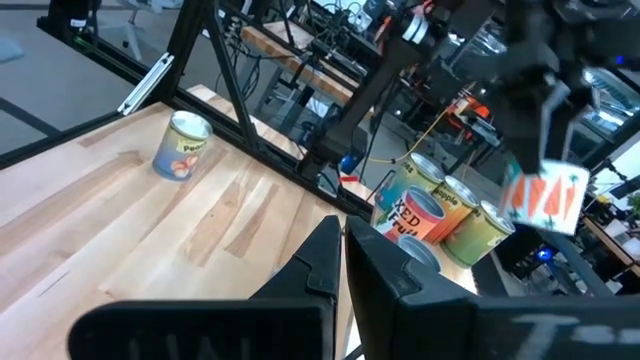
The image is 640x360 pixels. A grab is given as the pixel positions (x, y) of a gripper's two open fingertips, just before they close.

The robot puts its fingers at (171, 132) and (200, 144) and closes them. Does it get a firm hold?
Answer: No

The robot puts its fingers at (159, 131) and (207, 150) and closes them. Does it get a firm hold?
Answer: Yes

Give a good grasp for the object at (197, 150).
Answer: [[158, 127], [211, 148]]

